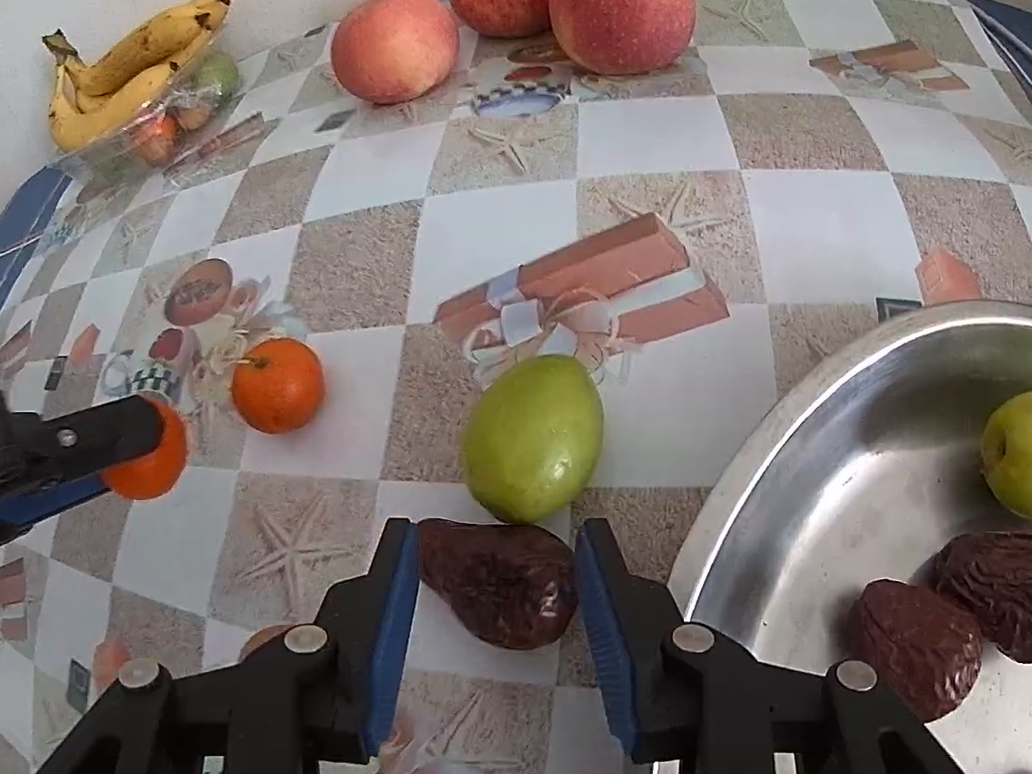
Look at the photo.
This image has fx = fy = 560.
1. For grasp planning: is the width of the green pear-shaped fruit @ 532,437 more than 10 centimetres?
no
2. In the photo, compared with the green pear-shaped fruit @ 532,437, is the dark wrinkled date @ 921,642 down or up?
down
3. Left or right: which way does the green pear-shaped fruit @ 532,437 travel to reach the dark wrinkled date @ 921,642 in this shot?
right
